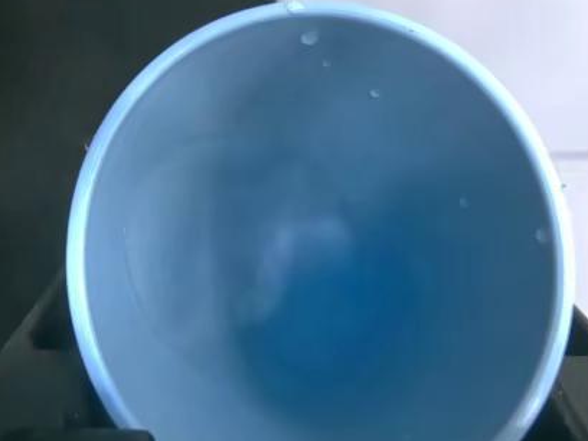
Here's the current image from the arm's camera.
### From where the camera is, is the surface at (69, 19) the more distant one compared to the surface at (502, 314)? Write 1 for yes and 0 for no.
1

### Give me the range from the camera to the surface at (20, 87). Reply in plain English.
In camera coordinates, the surface at (20, 87) has a depth of 8.9 in.

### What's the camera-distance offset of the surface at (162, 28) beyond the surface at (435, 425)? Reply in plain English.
The difference in camera distance, the surface at (162, 28) minus the surface at (435, 425), is 7.9 in.

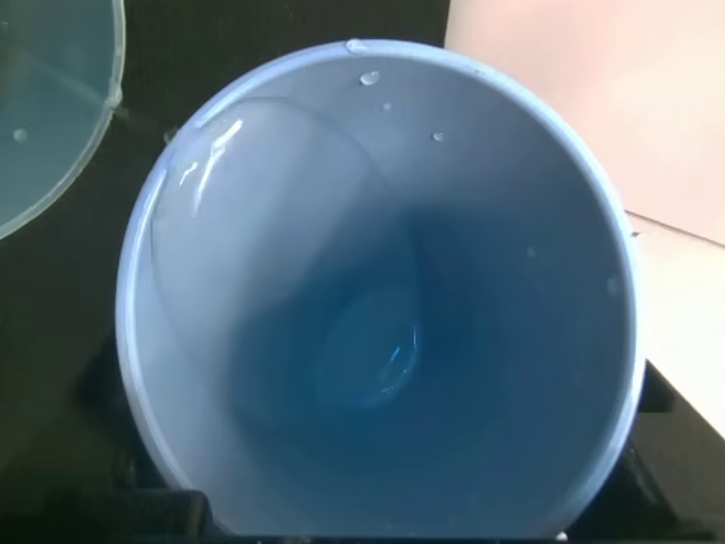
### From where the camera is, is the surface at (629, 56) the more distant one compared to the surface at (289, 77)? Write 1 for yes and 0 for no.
1

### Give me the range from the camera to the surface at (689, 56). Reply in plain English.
In camera coordinates, the surface at (689, 56) has a depth of 13.8 in.

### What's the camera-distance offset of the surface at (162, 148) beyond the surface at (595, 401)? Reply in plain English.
The difference in camera distance, the surface at (162, 148) minus the surface at (595, 401), is 5.2 in.

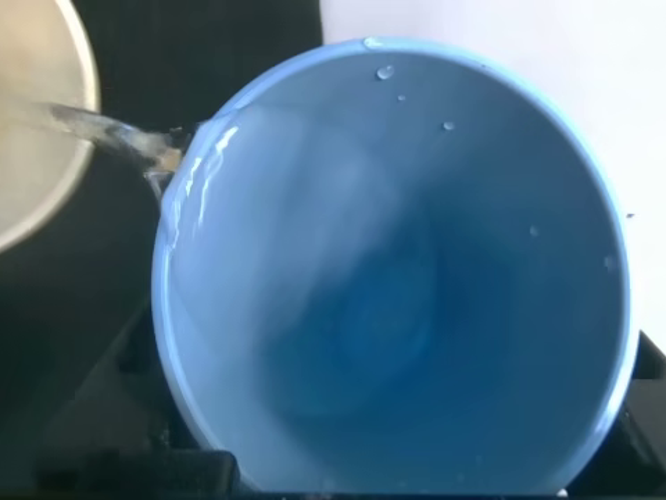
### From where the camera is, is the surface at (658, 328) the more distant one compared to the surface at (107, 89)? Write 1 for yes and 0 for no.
1

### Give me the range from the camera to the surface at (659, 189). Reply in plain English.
In camera coordinates, the surface at (659, 189) has a depth of 13.5 in.

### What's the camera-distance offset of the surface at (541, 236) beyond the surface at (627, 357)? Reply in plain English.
The difference in camera distance, the surface at (541, 236) minus the surface at (627, 357), is 0.8 in.

